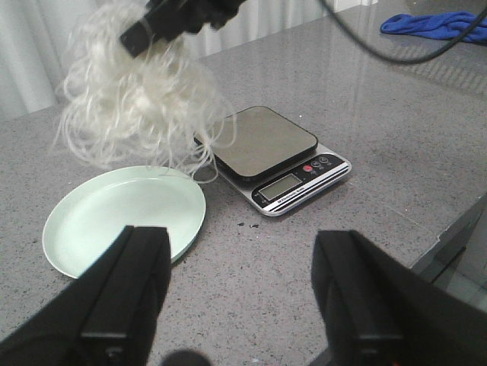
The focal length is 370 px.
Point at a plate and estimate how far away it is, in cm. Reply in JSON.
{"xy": [138, 196], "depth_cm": 48.3}
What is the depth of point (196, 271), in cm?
39.2
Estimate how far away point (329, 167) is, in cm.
48.4
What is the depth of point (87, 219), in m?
0.454
